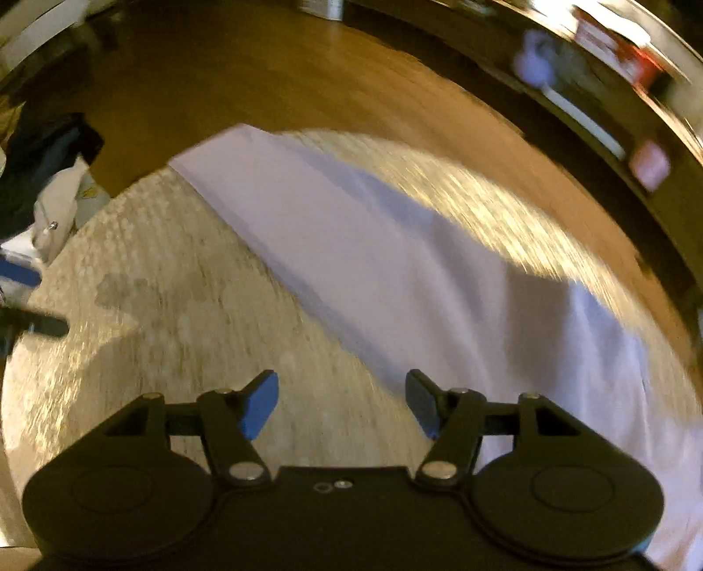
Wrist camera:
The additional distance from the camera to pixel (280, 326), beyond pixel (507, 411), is 5.2 inches.
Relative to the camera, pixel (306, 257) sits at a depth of 9.1 inches.
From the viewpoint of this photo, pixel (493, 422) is 3.2 inches away.
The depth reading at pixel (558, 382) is 7.9 inches.
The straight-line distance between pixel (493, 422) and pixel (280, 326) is 6.1 inches.
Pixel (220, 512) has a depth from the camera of 1.7 inches.
